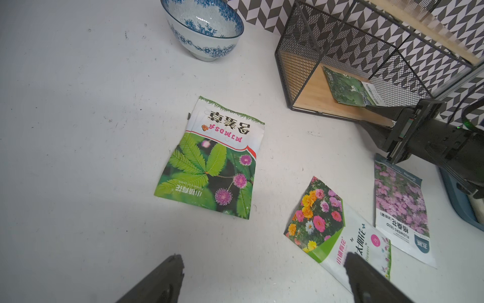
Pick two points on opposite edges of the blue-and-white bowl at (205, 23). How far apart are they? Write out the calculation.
True size ≈ 11.3 cm
Edge pixels: (171, 30), (243, 30)
Size in the image = 243 - 171 = 72 px
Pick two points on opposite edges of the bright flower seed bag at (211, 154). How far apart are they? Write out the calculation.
True size ≈ 10.4 cm
Edge pixels: (177, 146), (255, 165)
Size in the image = √((255 - 177)² + (165 - 146)²) = 80 px
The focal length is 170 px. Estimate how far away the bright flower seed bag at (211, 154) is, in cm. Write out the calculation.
Depth = focal length · true size / size in the image = 170 · 10.4 / 80 = 22.1 cm
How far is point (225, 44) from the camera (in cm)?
25.1
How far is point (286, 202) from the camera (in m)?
0.231
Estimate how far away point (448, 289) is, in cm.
26.1
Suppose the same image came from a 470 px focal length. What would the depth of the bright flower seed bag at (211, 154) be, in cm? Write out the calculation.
Depth = focal length · true size / size in the image = 470 · 10.4 / 80 = 61.1 cm
